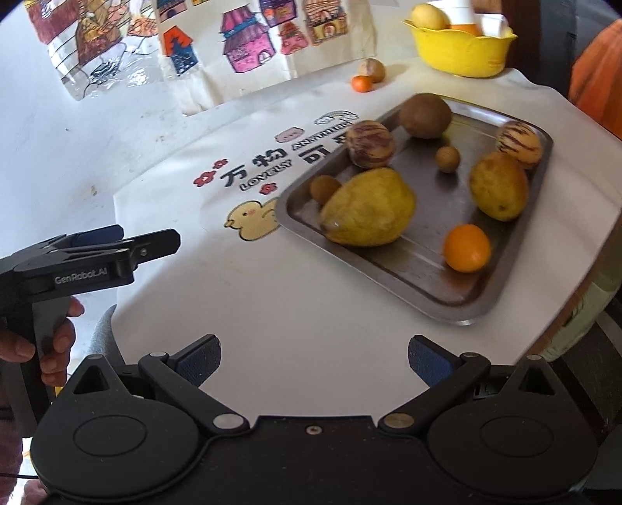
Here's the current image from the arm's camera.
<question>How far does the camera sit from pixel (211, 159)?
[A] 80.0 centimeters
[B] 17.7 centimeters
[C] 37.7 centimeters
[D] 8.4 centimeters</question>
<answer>C</answer>
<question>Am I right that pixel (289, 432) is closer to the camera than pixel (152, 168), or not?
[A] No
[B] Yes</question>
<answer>B</answer>
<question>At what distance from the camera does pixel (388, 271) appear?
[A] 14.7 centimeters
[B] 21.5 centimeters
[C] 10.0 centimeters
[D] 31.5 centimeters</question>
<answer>B</answer>
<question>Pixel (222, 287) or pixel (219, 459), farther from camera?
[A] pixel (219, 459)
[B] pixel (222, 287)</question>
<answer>B</answer>
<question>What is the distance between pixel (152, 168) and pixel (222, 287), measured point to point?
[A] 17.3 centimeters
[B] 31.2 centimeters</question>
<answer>B</answer>
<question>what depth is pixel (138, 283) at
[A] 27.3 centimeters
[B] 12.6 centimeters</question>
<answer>A</answer>
